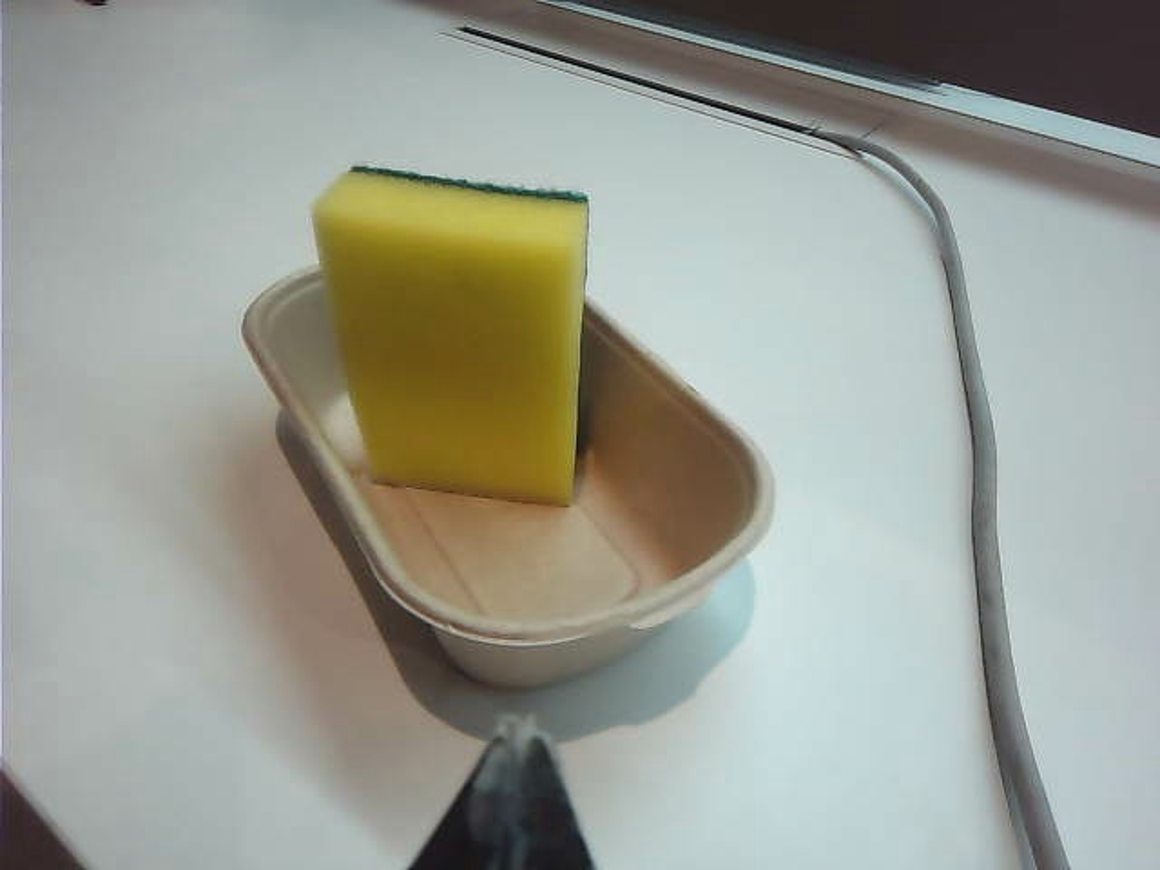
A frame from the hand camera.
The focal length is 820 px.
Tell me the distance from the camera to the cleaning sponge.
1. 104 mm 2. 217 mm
2. 217 mm
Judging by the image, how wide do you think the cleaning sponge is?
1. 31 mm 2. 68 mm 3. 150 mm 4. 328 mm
2. 68 mm
